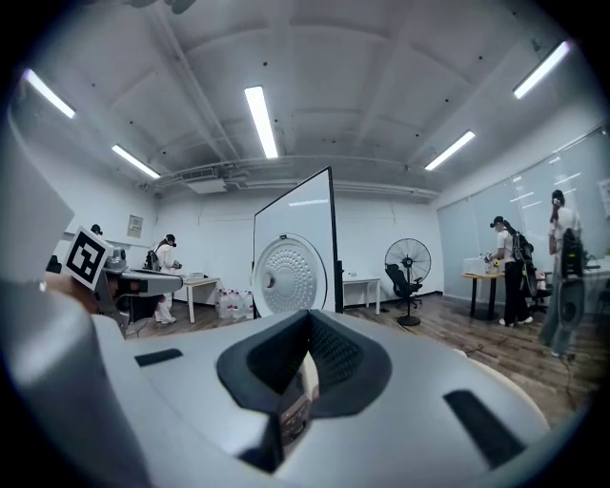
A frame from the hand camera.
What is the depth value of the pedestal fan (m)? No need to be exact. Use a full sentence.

The distance from the camera to the pedestal fan is 2.1 metres.

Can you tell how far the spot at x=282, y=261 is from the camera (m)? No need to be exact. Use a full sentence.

The spot at x=282, y=261 sits 0.4 metres from the camera.

